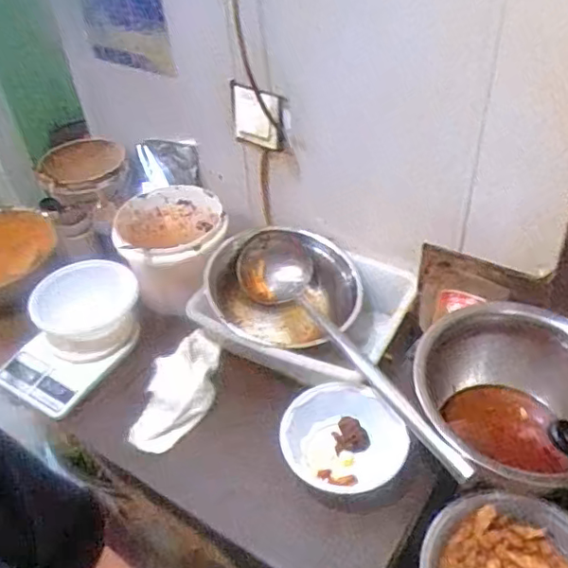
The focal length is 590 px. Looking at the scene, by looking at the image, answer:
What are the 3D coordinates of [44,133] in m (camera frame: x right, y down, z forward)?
(-0.882, -0.555, 2.169)

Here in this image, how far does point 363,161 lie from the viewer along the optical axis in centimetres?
102.7

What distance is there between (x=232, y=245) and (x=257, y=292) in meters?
0.092

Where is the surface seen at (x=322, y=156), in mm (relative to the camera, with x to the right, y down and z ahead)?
(66, -220, 1018)

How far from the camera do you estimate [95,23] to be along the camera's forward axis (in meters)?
1.106

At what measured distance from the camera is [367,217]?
1.114m

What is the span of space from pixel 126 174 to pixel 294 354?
1.758 feet

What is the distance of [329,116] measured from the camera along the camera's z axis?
3.106 feet

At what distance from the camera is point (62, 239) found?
1061 millimetres

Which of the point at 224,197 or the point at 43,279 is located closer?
the point at 43,279

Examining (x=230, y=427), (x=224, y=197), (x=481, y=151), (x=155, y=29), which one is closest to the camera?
(x=481, y=151)

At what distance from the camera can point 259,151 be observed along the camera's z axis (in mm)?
1017

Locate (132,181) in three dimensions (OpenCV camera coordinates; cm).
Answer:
(-30.0, -20.3, 116.4)

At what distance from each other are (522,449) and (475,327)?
202 millimetres

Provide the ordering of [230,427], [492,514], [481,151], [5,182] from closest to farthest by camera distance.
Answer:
[492,514] < [481,151] < [230,427] < [5,182]

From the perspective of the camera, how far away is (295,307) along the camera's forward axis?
0.993 m

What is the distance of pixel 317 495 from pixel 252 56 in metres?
0.649

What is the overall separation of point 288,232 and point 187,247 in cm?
17.4

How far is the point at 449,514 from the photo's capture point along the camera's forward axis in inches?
26.60

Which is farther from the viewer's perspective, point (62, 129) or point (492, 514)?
point (62, 129)

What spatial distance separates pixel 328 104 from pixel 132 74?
1.416 feet

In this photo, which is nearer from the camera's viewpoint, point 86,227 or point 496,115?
point 496,115

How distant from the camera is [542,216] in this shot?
2.634 feet
